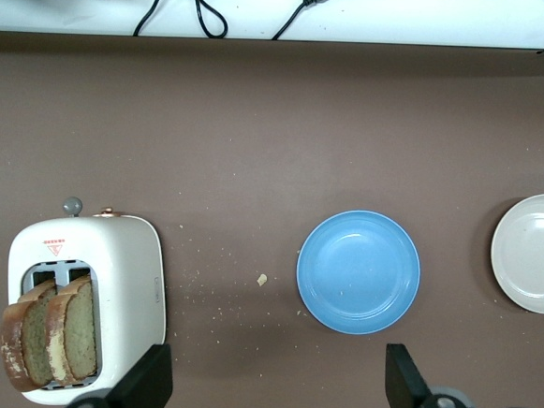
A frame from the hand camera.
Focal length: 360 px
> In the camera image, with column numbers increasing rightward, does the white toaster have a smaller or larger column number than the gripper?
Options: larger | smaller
smaller
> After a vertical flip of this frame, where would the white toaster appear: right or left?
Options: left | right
left
